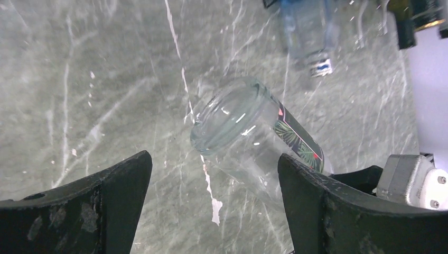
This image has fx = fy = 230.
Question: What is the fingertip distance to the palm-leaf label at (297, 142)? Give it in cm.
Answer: My estimate: 9.8cm.

